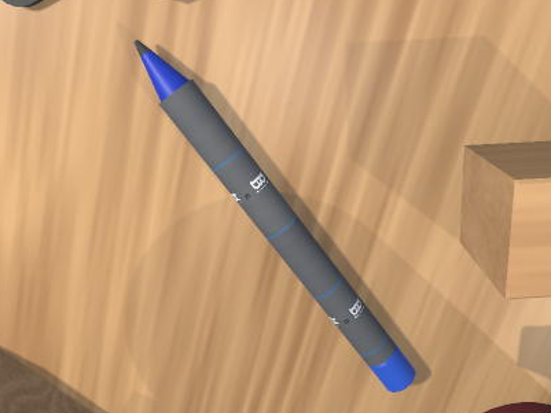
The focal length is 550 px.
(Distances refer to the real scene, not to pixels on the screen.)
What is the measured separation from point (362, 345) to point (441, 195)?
0.177 feet

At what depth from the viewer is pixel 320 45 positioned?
0.16 m

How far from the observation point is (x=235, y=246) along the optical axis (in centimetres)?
17.7

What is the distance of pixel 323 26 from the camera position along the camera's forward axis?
0.15 metres

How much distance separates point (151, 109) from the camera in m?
0.16

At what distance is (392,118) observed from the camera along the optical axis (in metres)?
0.16

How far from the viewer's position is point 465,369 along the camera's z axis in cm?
19.0

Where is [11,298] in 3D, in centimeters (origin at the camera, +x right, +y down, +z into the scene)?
(-8.6, 3.0, 18.4)

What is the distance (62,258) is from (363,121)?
10.4 cm

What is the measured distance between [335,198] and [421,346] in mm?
62

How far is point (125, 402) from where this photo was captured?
196mm

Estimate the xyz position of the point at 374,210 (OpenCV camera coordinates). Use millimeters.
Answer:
(31, 1, 172)

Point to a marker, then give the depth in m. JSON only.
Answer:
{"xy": [275, 220], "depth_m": 0.161}

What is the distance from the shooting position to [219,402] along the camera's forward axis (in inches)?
7.70

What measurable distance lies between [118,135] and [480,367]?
14.4 centimetres
